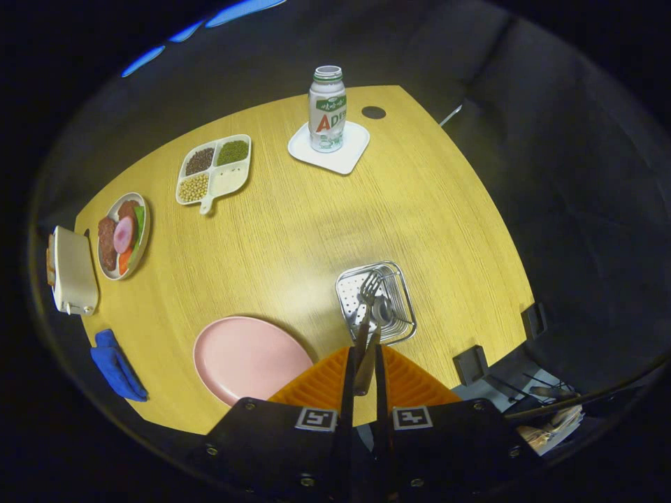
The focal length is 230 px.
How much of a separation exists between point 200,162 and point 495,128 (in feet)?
2.627

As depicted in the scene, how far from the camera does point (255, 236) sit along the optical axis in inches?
14.20

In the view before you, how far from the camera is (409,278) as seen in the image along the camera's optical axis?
0.345 m

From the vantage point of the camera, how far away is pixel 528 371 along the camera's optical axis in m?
0.851

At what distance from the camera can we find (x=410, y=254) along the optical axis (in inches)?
14.09

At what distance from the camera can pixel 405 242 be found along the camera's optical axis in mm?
364

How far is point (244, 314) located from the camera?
1.062ft

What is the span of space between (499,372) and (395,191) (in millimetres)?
1291

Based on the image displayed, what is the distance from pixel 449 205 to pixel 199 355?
53.2 cm

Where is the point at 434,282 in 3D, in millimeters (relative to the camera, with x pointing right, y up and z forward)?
(160, -58, 344)

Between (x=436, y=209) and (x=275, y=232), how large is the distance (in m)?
0.286

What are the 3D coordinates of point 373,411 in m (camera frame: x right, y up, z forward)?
(0.050, -0.294, 0.279)

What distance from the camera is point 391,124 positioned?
451mm

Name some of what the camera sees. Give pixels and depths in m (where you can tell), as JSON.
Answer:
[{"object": "counter", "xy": [307, 224], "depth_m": 0.369}, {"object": "pink plate", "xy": [245, 356], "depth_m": 0.298}, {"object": "wire cutlery holder", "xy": [397, 282]}, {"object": "spoon", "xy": [381, 311], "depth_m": 0.321}]

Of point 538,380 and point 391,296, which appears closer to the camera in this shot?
point 391,296

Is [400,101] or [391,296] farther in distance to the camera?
[400,101]

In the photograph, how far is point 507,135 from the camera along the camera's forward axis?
44.6cm

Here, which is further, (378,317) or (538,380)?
(538,380)
